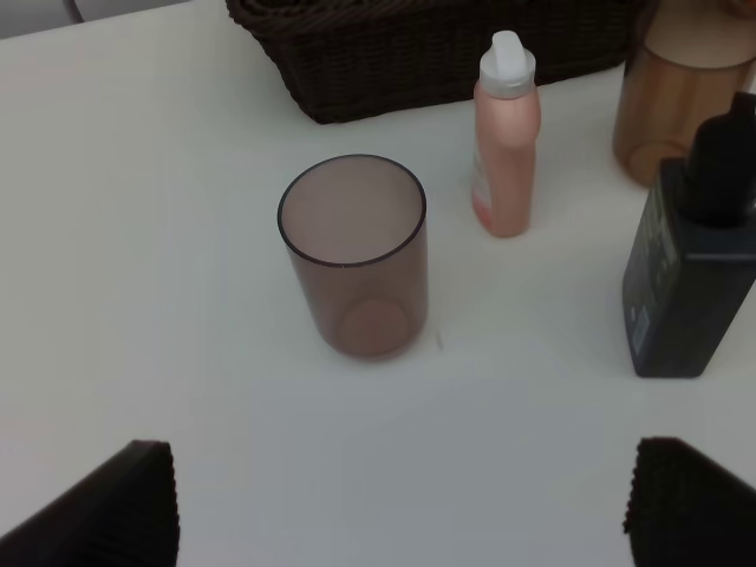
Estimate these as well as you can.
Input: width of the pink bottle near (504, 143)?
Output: Roughly 33 millimeters.
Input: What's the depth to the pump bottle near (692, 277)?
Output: The pump bottle near (692, 277) sits about 310 millimeters away.
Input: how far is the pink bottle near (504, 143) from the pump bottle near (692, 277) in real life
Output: Roughly 124 millimeters.
